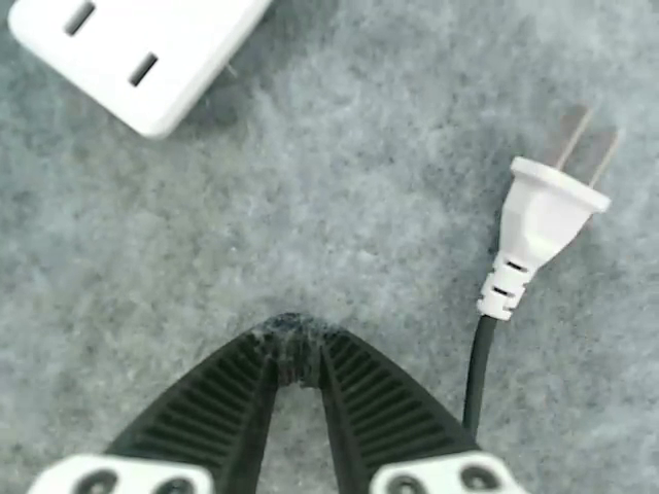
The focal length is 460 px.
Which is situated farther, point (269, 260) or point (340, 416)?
point (269, 260)

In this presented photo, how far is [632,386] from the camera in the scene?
136 millimetres

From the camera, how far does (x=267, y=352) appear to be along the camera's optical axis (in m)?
0.108

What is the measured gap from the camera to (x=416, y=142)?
111 millimetres

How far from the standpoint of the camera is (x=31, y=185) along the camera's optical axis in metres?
0.100

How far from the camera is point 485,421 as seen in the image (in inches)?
5.15

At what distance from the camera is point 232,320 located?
11.3 centimetres

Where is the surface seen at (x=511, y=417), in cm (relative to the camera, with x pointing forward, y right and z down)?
(13.2, 4.9, 4.8)

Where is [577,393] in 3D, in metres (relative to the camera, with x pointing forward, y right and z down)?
(0.134, 0.068, 0.042)

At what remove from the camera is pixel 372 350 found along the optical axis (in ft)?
0.359

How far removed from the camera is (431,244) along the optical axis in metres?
0.117

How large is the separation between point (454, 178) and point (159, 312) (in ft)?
0.256

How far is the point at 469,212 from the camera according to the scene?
117mm

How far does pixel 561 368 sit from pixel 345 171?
0.272 feet

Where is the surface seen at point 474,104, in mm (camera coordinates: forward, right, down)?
(111, 32, -34)

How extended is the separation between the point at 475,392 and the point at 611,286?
0.048 meters

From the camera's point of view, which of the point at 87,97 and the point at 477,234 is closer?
the point at 87,97

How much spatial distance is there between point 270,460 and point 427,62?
0.352 feet

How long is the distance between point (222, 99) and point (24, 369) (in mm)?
77

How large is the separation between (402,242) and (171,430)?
6.6 cm

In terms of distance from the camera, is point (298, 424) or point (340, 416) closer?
point (340, 416)
